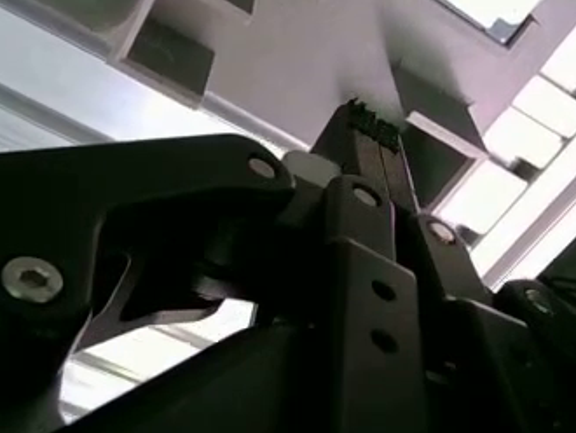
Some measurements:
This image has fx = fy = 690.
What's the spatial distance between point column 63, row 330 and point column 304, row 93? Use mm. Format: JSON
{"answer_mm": 204}
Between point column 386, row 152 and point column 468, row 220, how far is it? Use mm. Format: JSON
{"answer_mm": 161}
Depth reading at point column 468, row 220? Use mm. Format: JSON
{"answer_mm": 307}
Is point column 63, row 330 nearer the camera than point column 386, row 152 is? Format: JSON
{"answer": true}
